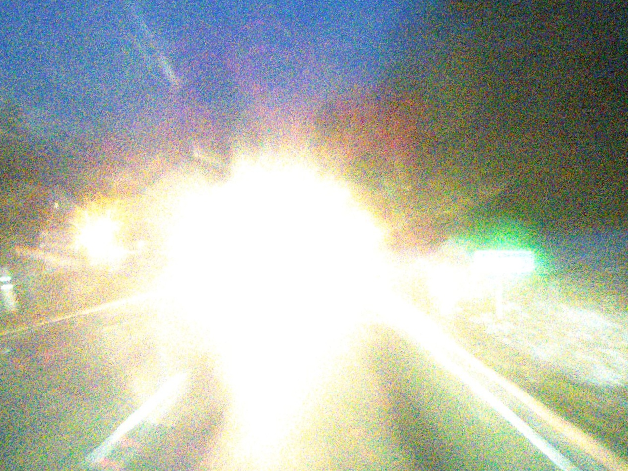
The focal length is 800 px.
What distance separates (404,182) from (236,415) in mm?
59609

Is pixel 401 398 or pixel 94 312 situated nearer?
pixel 401 398

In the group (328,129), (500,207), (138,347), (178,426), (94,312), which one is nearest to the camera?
(178,426)

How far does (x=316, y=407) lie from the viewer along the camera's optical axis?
7759 millimetres

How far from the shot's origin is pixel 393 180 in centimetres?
6622

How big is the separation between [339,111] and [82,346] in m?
54.8

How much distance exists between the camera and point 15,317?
15796 millimetres

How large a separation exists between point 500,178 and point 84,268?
5871cm

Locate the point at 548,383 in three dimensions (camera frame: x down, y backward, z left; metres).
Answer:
(1.56, -8.77, -2.59)

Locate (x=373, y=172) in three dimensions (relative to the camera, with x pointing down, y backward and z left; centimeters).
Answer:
(-500, -6621, -494)

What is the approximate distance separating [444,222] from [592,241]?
304cm

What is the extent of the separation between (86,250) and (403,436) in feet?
216

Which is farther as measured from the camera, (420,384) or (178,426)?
(420,384)

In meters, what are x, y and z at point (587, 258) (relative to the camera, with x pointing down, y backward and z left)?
(0.40, -14.97, -5.16)

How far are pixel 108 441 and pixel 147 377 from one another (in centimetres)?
306

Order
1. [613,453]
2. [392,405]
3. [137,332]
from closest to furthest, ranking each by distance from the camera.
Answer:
[613,453], [392,405], [137,332]

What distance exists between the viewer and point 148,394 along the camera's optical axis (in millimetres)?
8022

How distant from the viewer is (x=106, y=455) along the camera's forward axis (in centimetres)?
596

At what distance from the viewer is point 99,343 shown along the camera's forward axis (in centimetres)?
1271

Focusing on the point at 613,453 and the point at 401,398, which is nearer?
the point at 613,453

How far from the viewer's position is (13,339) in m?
13.5

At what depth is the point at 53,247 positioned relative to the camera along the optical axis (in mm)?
68829

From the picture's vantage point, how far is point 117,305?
21.5m
